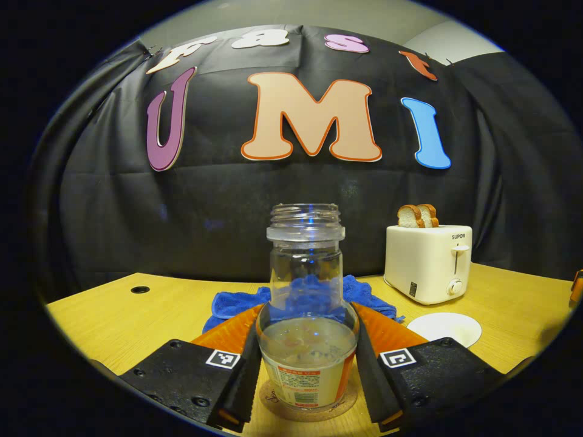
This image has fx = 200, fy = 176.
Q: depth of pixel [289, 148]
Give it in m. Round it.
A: around 0.42 m
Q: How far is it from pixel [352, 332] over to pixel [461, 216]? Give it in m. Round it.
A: around 0.61 m
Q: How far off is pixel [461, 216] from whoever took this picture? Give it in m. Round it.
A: around 0.44 m
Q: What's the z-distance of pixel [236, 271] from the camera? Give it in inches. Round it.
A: around 19 in
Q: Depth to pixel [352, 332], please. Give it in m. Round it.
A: around 0.09 m
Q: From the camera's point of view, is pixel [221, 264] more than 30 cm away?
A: yep
